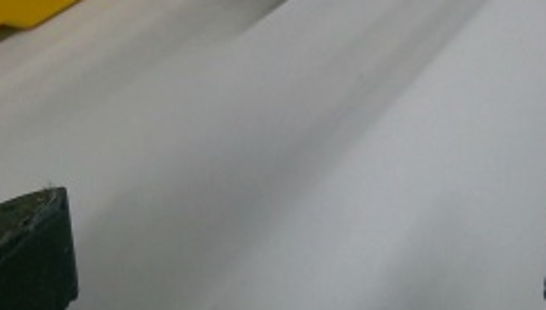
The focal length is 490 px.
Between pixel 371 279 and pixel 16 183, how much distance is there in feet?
0.379

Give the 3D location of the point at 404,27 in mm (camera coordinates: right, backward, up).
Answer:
(55, -207, 54)

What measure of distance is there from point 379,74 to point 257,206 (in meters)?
0.076

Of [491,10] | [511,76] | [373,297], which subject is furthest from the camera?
[491,10]

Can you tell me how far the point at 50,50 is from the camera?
0.189m

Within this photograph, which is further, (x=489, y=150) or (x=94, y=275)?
(x=489, y=150)

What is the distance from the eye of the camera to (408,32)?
8.09 inches

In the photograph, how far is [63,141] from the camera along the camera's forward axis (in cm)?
16.5

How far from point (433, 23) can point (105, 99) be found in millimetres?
139

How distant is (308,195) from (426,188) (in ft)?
0.129

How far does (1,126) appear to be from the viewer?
0.547 ft

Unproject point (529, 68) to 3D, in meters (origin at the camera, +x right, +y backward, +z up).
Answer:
(0.103, -0.196, 0.035)

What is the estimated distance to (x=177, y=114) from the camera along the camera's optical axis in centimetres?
17.4

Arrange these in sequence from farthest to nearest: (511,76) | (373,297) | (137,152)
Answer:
(511,76), (137,152), (373,297)

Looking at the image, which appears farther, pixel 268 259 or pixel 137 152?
pixel 137 152

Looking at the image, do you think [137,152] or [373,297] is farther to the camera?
[137,152]

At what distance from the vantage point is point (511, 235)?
151mm

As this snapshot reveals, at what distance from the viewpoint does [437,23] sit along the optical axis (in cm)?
21.0

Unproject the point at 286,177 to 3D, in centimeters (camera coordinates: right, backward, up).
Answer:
(0.4, -16.0, -0.8)

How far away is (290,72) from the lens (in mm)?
189

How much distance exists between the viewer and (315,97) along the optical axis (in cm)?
18.2

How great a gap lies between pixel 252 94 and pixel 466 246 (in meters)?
0.090

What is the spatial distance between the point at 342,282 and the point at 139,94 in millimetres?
99
